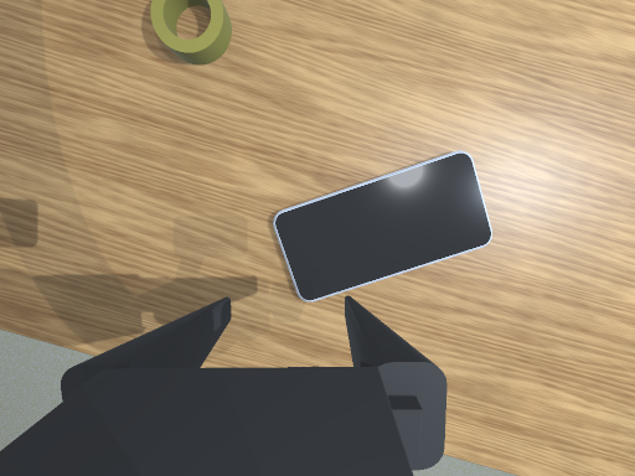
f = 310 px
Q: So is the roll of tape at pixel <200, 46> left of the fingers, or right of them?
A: left
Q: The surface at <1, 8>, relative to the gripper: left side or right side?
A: left
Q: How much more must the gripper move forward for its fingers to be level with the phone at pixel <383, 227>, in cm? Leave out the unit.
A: 7
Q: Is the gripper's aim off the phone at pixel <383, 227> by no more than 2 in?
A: no
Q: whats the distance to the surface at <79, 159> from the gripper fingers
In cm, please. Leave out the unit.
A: 21
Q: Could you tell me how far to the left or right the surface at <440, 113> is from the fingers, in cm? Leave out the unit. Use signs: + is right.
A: +11
